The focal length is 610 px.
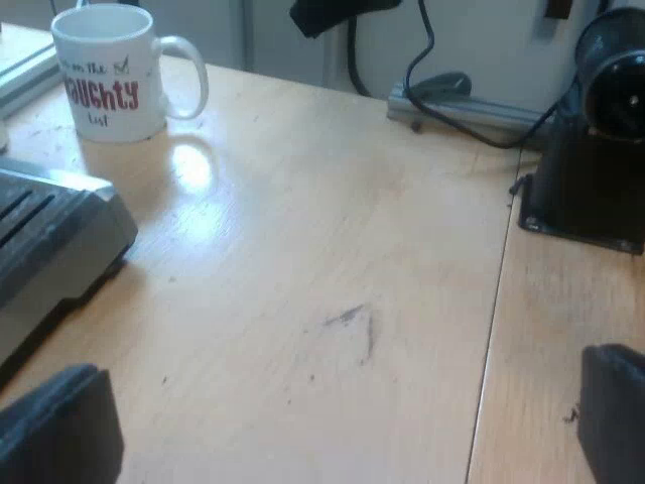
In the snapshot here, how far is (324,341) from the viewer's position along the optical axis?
1.240 ft

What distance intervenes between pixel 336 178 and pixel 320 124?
0.304ft

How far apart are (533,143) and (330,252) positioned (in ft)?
0.829

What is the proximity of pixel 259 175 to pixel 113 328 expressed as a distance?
19.2 centimetres

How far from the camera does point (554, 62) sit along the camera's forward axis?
1.874 ft

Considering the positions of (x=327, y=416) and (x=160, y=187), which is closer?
(x=327, y=416)

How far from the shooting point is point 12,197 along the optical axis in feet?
1.249

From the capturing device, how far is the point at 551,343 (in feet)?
1.270

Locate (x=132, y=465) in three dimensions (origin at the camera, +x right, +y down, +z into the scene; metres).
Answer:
(-0.099, 0.104, 0.308)

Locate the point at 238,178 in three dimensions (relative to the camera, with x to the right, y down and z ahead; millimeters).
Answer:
(-77, -65, 510)

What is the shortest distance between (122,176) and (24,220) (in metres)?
0.143

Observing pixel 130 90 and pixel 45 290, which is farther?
pixel 130 90

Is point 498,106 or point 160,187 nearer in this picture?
point 160,187

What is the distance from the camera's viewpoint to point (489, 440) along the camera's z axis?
0.331 metres

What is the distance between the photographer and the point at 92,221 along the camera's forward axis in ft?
1.263

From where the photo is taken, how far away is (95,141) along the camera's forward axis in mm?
539

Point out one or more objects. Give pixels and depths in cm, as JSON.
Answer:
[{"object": "tabletop", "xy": [494, 303], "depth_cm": 41.2}, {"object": "metal rail", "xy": [474, 109], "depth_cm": 58.8}, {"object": "white mug", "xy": [109, 73], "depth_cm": 50.2}]

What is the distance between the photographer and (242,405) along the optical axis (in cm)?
33.9
